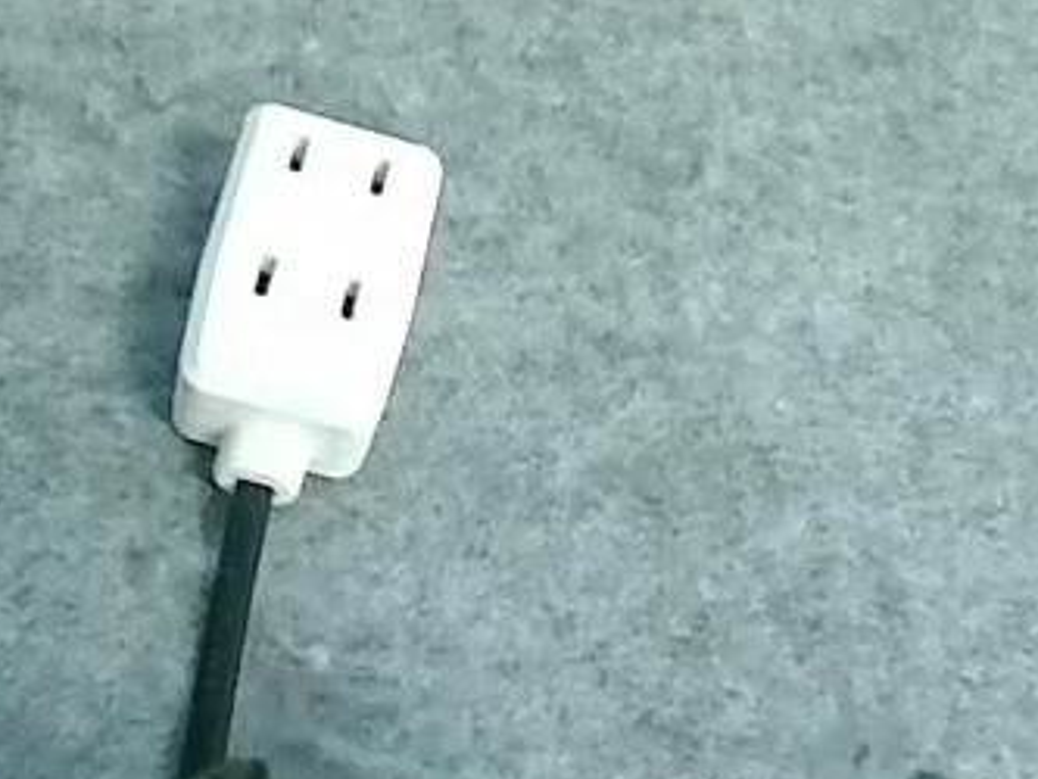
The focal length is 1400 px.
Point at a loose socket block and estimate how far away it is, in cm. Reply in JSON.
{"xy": [310, 297], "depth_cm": 19.5}
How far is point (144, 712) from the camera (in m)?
0.182
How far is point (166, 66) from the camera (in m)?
0.231
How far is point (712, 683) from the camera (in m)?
0.202
